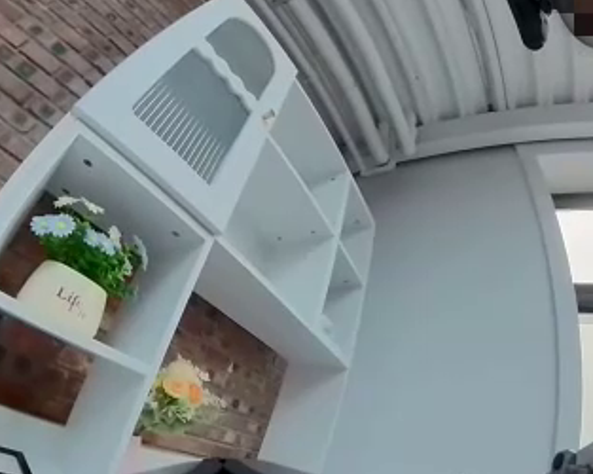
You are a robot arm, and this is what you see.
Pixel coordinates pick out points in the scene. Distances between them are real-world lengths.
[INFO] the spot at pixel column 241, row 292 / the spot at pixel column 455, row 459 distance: 99.1 cm
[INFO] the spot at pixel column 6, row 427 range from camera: 24.9 cm
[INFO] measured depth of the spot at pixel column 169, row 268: 47.8 cm
